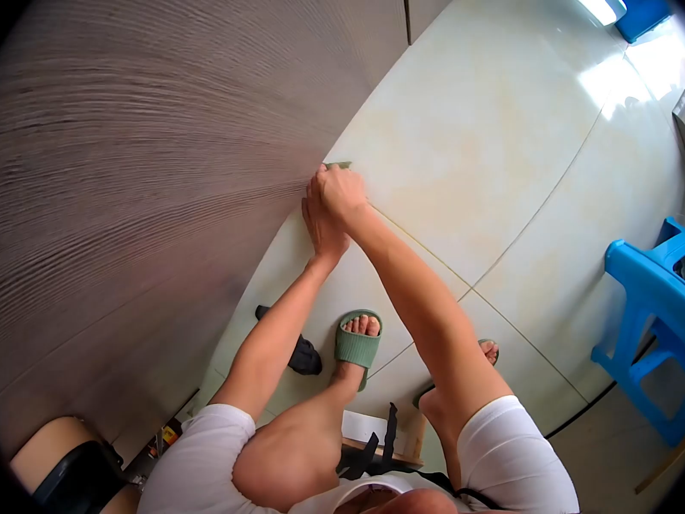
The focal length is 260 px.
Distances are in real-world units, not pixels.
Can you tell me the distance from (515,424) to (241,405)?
0.288 metres

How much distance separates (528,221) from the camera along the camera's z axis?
1.393ft

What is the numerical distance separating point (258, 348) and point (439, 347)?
0.752ft

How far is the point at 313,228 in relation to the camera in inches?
18.92

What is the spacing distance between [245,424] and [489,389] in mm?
246

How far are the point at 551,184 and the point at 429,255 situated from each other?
306 mm

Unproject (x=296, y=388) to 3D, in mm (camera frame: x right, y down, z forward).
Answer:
(-128, 362, 654)

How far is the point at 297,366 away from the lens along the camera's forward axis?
0.637 meters

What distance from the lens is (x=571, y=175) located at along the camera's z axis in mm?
366

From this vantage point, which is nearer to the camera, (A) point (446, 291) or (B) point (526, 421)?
(B) point (526, 421)

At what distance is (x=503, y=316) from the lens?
500mm

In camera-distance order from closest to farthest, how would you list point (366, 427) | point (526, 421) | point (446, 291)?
point (526, 421) < point (446, 291) < point (366, 427)

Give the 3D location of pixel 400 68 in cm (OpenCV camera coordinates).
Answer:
(10.8, -35.7, 39.7)

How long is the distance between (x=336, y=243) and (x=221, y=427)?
34.1cm

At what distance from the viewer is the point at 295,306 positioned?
38.1 centimetres

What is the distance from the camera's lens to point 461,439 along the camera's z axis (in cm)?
18.0

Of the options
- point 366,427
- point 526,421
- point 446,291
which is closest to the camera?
point 526,421

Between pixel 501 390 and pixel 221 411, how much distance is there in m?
0.280

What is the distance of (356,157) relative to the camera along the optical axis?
47.3 centimetres

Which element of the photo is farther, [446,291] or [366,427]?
[366,427]

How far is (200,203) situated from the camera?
0.179 m

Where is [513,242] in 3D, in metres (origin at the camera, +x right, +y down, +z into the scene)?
(0.342, -0.027, 0.447)
